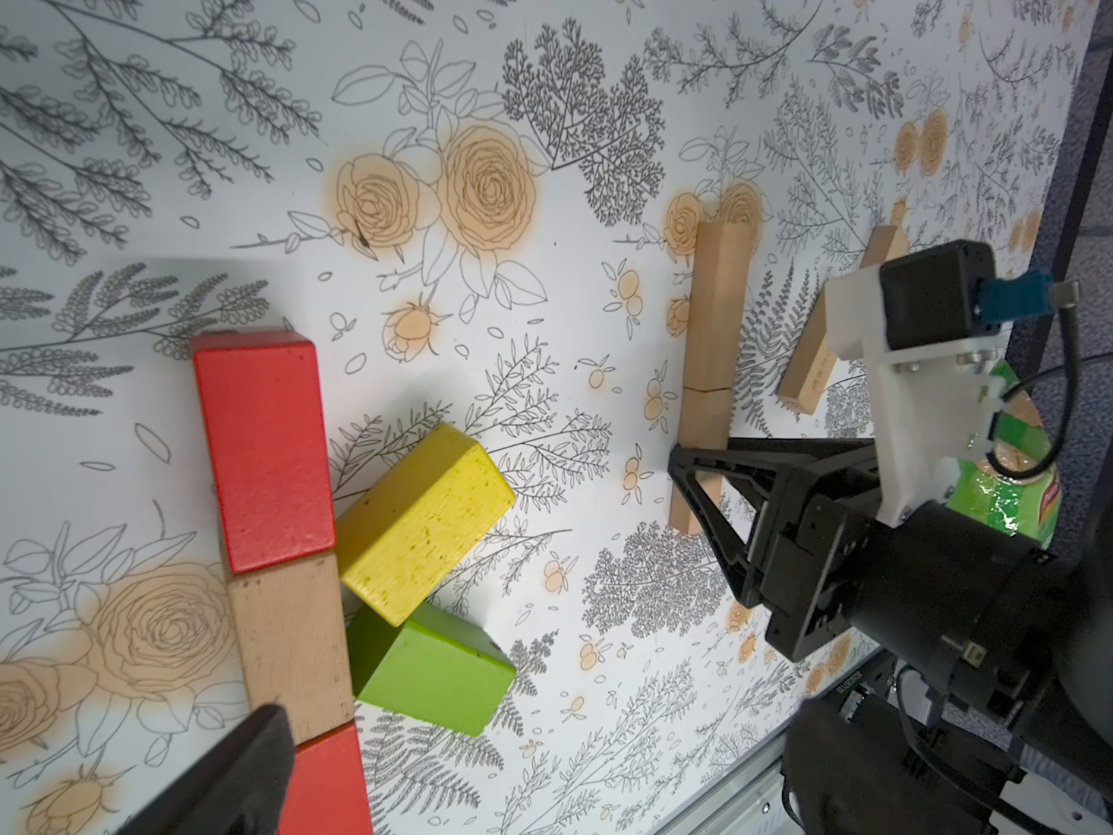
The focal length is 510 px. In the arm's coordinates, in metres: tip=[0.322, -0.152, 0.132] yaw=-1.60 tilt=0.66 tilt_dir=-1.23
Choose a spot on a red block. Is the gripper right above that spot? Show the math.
Red block: pixel (253, 368)
Going straight down, the gripper lands at: (376, 551)
Offset right in the picture ≈ -0.028 m
Offset up in the picture ≈ 0.056 m
Picture right, in the arm's axes = (cos(yaw), sin(yaw)) = (cos(-1.60), sin(-1.60)) = (-0.029, -1.000)
Picture up, in the arm's axes = (-sin(yaw), cos(yaw)) = (1.000, -0.029)
Move = offset right * picture right + offset up * picture up = -0.028 * (-0.029, -1.000) + 0.056 * (1.000, -0.029) = (0.057, 0.026) m
Goal = tip + move = (0.322, -0.152) + (0.057, 0.026) = (0.379, -0.126) m
Distance to move = sqrt(0.057^2 + 0.026^2) = 0.063 m
Lined up (within 0.02 m)? 0.063 >= 0.02, so no
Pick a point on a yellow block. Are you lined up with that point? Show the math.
Yellow block: pixel (426, 513)
Going straight down, the gripper lands at: (376, 551)
Offset right in the picture ≈ 0.017 m
Offset up in the picture ≈ 0.008 m
Picture right, in the arm's axes = (cos(yaw), sin(yaw)) = (cos(-1.60), sin(-1.60)) = (-0.029, -1.000)
Picture up, in the arm's axes = (-sin(yaw), cos(yaw)) = (1.000, -0.029)
Move = offset right * picture right + offset up * picture up = 0.017 * (-0.029, -1.000) + 0.008 * (1.000, -0.029) = (0.008, -0.017) m
Goal = tip + move = (0.322, -0.152) + (0.008, -0.017) = (0.330, -0.169) m
Distance to move = sqrt(0.008^2 + (-0.017)^2) = 0.019 m
Lined up (within 0.02 m)? 0.019 < 0.02, so yes
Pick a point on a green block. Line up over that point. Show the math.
Green block: pixel (430, 668)
Going straight down, the gripper lands at: (376, 551)
Offset right in the picture ≈ 0.016 m
Offset up in the picture ≈ -0.049 m
Picture right, in the arm's axes = (cos(yaw), sin(yaw)) = (cos(-1.60), sin(-1.60)) = (-0.029, -1.000)
Picture up, in the arm's axes = (-sin(yaw), cos(yaw)) = (1.000, -0.029)
Move = offset right * picture right + offset up * picture up = 0.016 * (-0.029, -1.000) + (-0.049) * (1.000, -0.029) = (-0.049, -0.015) m
Goal = tip + move = (0.322, -0.152) + (-0.049, -0.015) = (0.273, -0.167) m
Distance to move = sqrt((-0.049)^2 + (-0.015)^2) = 0.051 m
Lined up before the move (within 0.02 m)? 0.051 >= 0.02, so no
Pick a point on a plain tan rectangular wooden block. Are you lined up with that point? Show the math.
Plain tan rectangular wooden block: pixel (284, 599)
Going straight down, the gripper lands at: (376, 551)
Offset right in the picture ≈ -0.027 m
Offset up in the picture ≈ -0.007 m
Picture right, in the arm's axes = (cos(yaw), sin(yaw)) = (cos(-1.60), sin(-1.60)) = (-0.029, -1.000)
Picture up, in the arm's axes = (-sin(yaw), cos(yaw)) = (1.000, -0.029)
Move = offset right * picture right + offset up * picture up = -0.027 * (-0.029, -1.000) + (-0.007) * (1.000, -0.029) = (-0.006, 0.027) m
Goal = tip + move = (0.322, -0.152) + (-0.006, 0.027) = (0.316, -0.125) m
Distance to move = sqrt((-0.006)^2 + 0.027^2) = 0.028 m
Lined up (within 0.02 m)? 0.028 >= 0.02, so no
